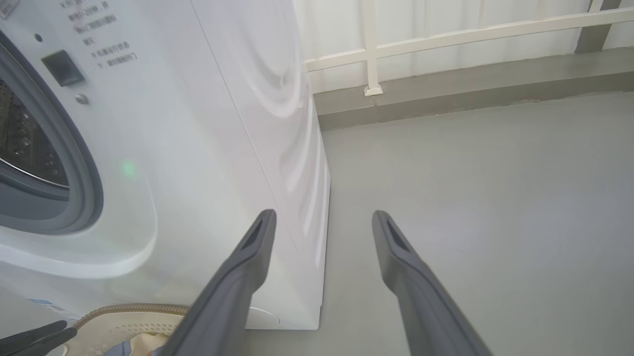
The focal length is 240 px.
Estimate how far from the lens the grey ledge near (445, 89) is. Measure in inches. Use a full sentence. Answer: The camera sees the grey ledge near (445, 89) at a depth of 37.8 in.
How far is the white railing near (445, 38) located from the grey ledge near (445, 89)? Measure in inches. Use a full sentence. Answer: Between the white railing near (445, 38) and the grey ledge near (445, 89), the distance is 7.5 in.
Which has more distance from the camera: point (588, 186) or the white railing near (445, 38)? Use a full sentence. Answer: Given the white railing near (445, 38) and point (588, 186), the farther one from the lens is the white railing near (445, 38).
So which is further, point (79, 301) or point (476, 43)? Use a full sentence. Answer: Between point (79, 301) and point (476, 43), the greater distance from the camera belongs to point (476, 43).
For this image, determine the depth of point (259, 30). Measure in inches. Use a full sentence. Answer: Along the camera's viewing axis, point (259, 30) is 11.4 in out.
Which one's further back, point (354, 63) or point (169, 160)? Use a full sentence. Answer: In terms of distance to the camera, between point (354, 63) and point (169, 160) the larger belongs to point (354, 63).
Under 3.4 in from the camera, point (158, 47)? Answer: no
